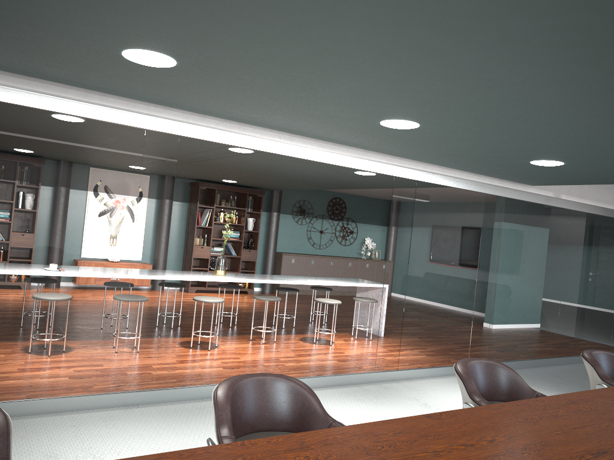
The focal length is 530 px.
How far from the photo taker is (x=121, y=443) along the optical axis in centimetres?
301

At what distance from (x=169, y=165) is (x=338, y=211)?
8.22m

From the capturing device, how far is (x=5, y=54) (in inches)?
105

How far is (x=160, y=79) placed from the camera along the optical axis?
2847 millimetres

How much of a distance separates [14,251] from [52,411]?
104 cm

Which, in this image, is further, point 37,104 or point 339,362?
point 339,362

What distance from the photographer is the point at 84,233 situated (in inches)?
134

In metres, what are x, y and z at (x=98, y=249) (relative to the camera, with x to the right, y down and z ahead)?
(-1.36, 0.13, 3.46)

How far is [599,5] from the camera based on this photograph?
1.53 metres

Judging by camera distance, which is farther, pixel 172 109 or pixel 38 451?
pixel 172 109

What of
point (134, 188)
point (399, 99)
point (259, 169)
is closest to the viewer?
point (399, 99)

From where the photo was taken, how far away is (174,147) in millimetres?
3704

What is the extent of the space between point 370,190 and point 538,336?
4888mm

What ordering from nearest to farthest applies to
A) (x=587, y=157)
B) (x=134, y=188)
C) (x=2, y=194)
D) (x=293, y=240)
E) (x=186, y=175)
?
(x=2, y=194), (x=134, y=188), (x=587, y=157), (x=186, y=175), (x=293, y=240)

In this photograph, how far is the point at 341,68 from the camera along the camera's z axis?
2350 mm

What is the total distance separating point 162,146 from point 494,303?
3868 mm

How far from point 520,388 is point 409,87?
5.03 feet

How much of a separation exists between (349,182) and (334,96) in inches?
179

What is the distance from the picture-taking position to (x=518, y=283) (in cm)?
590

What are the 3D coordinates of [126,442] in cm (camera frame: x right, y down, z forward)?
(-103, 121, 303)

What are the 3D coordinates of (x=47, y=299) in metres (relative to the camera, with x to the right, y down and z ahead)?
(-1.62, 0.43, 3.31)

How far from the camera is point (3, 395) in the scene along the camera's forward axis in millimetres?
3206

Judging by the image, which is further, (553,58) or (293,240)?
(293,240)
